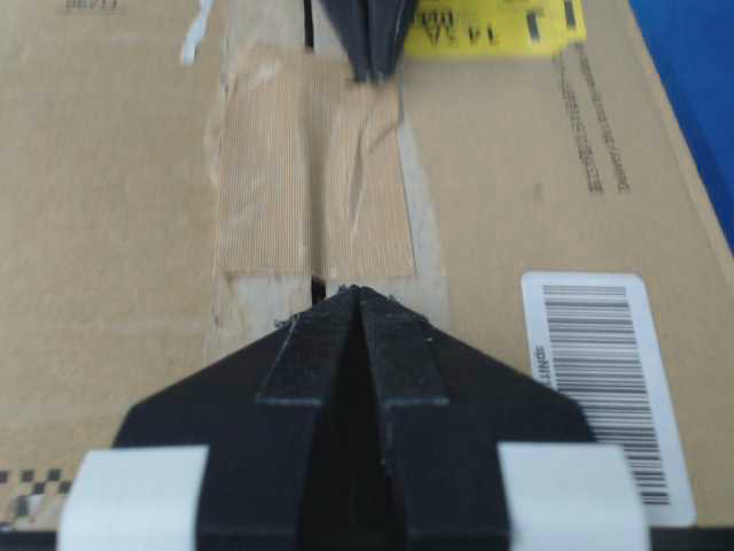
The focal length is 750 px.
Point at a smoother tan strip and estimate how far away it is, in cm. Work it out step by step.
Pixel: (312, 195)
Opposite edges: (222, 160), (400, 167)
Size in pixels = sqrt((400 - 222)^2 + (167 - 160)^2) = 178 px
Real size ≈ 4.8 cm
Depth = focal length * real size / size in pixels = 750 * 4.8 / 178 = 20.2 cm
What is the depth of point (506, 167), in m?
0.203
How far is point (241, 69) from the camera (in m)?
0.213
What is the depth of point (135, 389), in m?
0.163
